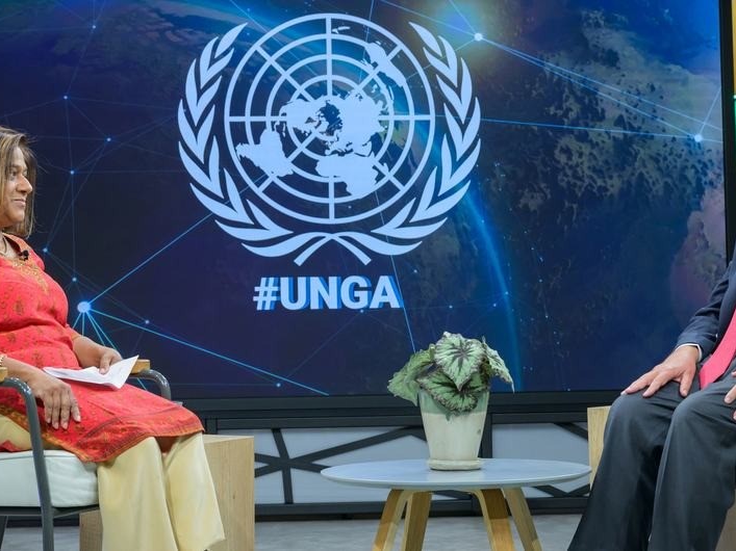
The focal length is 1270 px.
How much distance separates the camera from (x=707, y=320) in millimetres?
3472

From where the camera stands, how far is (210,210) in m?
4.97

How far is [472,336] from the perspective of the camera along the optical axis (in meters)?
4.97

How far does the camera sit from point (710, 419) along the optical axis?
112 inches

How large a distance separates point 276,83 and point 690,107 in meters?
1.65

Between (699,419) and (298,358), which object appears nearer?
(699,419)

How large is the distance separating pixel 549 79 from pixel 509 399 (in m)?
1.28

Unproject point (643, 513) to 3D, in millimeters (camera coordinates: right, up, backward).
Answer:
(665, -574, -3058)

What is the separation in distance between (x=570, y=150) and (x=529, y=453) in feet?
3.99

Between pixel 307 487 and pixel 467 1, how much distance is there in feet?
6.66

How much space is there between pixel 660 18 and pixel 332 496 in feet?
7.59

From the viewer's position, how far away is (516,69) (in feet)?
16.5

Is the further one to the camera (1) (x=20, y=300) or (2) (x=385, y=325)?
(2) (x=385, y=325)

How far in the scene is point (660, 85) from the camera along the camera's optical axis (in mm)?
5052

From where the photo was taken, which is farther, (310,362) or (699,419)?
(310,362)

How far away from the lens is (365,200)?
196 inches

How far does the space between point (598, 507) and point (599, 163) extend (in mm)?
2265

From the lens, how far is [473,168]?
500 cm

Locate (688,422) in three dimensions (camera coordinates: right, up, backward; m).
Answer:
(0.72, -0.33, -2.86)

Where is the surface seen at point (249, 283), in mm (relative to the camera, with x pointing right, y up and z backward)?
(-463, -30, -4962)

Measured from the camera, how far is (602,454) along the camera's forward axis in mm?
3108
